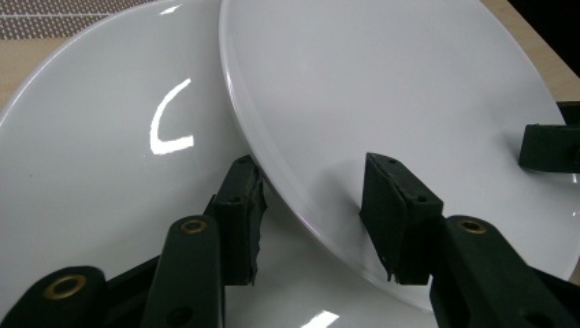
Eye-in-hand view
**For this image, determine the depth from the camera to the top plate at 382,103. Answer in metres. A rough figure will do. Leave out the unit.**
0.14

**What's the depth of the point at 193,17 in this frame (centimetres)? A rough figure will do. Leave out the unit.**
12

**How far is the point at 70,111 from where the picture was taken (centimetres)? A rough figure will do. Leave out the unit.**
10

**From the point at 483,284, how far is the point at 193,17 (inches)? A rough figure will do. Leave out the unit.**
5

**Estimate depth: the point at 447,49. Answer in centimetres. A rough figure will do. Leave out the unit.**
18

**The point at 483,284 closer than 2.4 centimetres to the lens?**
No.

